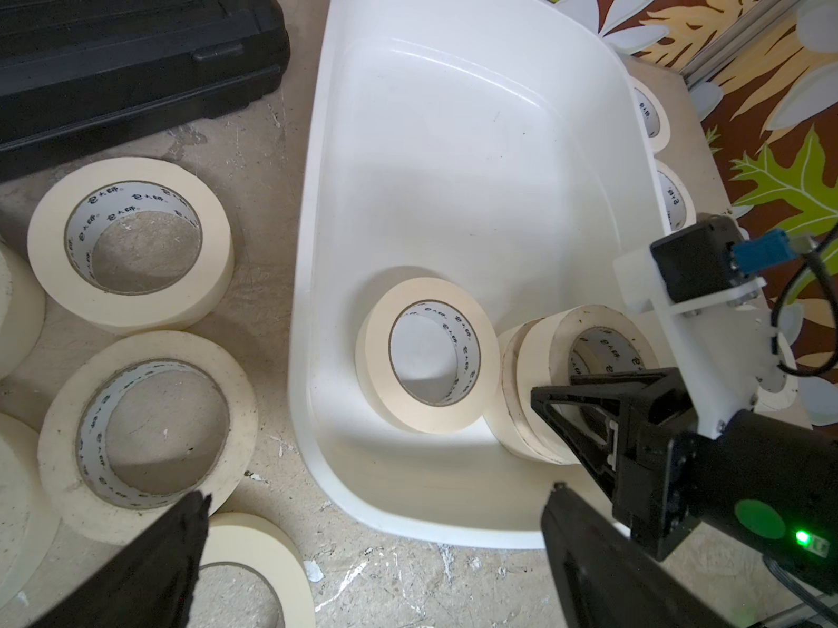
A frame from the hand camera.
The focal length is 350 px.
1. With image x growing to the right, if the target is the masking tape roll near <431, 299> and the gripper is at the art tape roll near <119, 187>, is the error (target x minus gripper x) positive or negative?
Positive.
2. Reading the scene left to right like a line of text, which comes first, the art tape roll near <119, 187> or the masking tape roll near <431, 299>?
The art tape roll.
